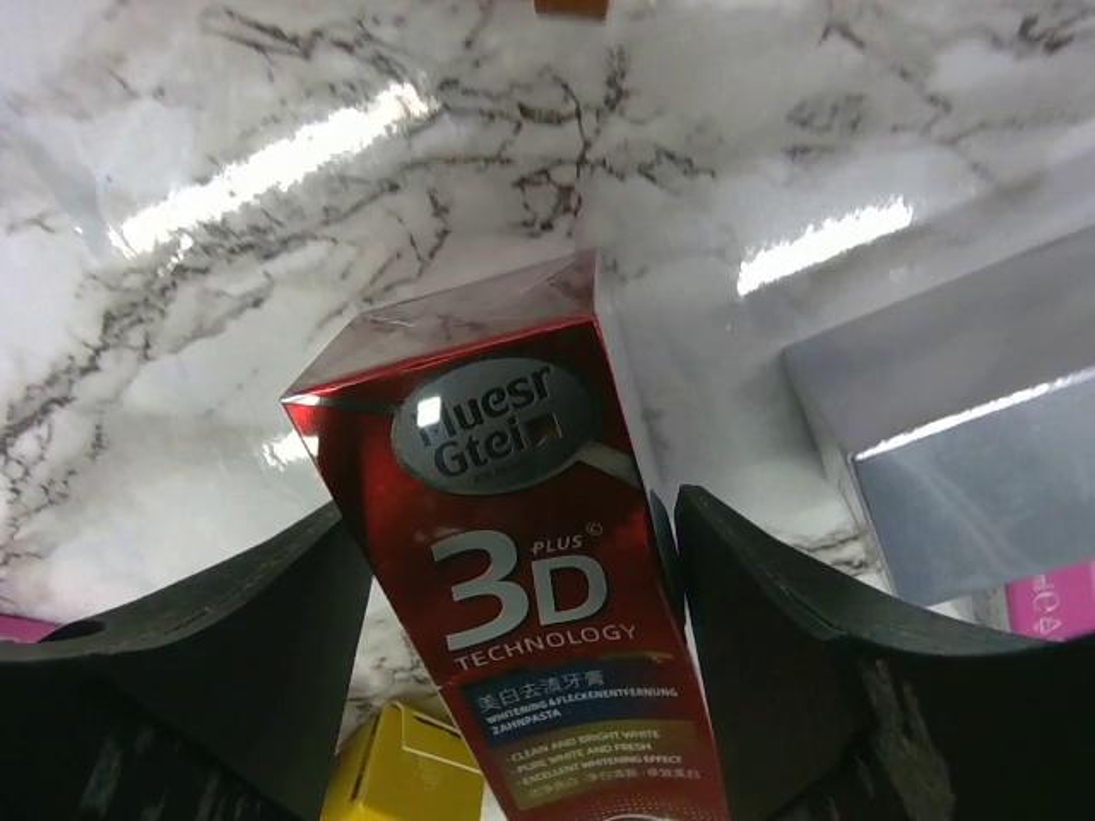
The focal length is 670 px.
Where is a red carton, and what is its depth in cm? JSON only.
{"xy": [457, 418], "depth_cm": 10.6}
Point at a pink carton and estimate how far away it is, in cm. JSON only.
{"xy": [1051, 606], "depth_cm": 12.9}
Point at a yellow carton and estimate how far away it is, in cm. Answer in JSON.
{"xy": [404, 768], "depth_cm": 18.6}
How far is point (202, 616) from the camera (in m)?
0.08
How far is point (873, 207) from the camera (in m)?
0.13
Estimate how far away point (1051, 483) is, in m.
0.11
